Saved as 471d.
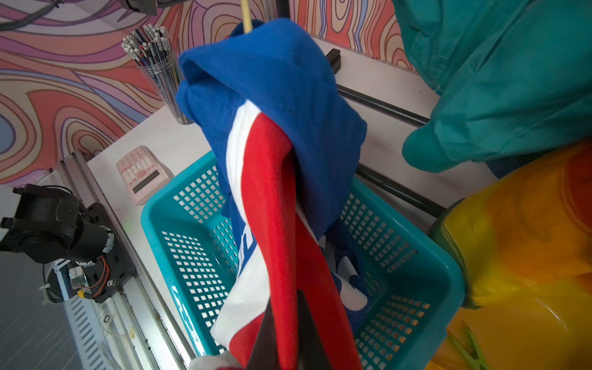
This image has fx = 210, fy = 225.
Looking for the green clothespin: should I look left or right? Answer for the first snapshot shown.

right

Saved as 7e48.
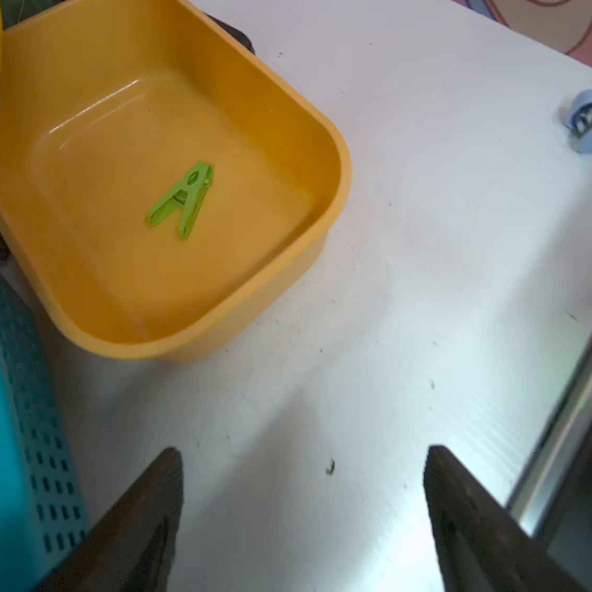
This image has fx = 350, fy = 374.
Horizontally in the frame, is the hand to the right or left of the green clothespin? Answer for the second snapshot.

right

